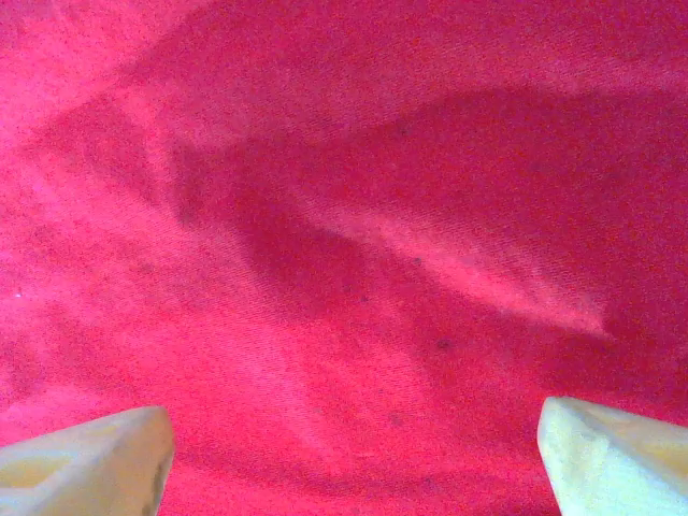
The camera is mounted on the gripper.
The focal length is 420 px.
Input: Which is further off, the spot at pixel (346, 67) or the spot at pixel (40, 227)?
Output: spot at pixel (40, 227)
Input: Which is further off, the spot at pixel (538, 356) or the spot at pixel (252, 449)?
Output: spot at pixel (252, 449)
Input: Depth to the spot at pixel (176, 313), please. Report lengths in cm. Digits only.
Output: 12.6
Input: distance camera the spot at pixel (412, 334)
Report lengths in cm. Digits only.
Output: 10.9
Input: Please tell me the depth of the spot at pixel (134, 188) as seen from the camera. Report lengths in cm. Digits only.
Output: 12.3
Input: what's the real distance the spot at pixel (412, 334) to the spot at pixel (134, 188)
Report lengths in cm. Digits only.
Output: 9.0
